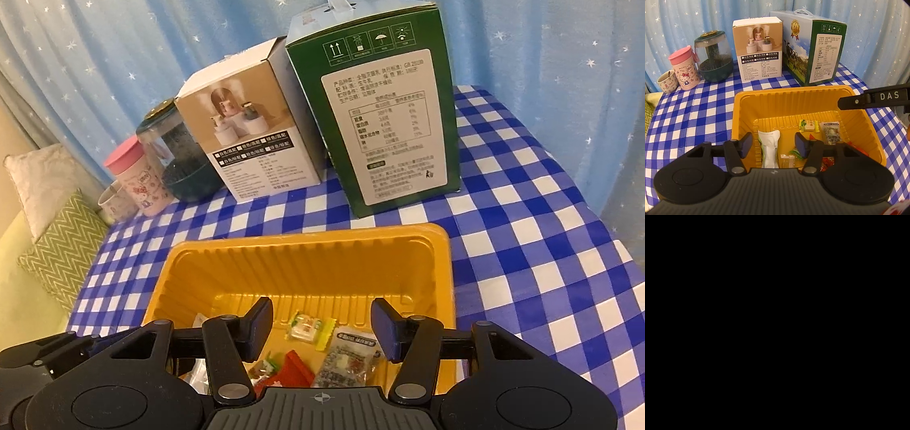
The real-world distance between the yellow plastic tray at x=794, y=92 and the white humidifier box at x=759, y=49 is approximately 167 mm.
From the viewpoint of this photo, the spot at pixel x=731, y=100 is 330 mm away.
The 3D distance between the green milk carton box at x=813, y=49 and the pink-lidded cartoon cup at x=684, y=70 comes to 401 mm.
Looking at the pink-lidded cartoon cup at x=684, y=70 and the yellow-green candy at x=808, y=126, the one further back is the pink-lidded cartoon cup.
